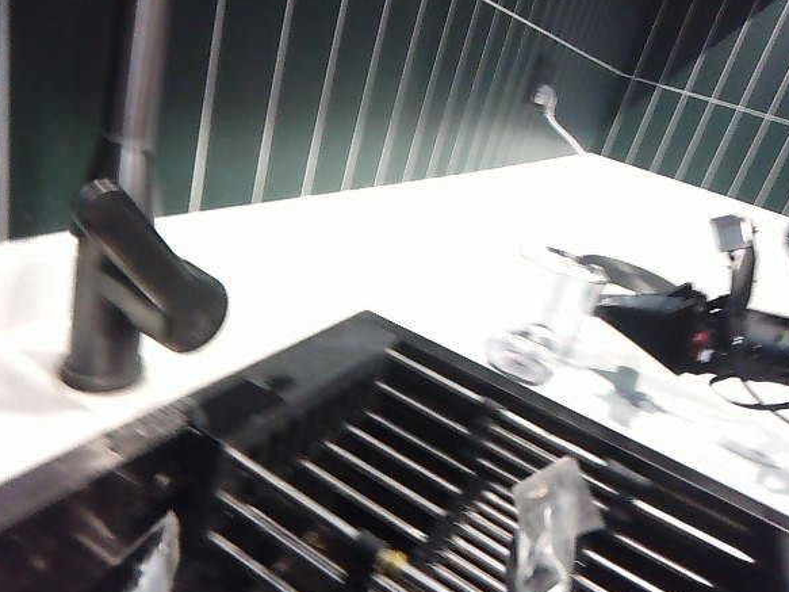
The forward offset of the faucet @ x=113, y=296 from the gripper's fingertips along the gripper's axis is 214 millimeters.
To be in line with the faucet @ x=113, y=296, the fingertips should slide 137 millimeters left.
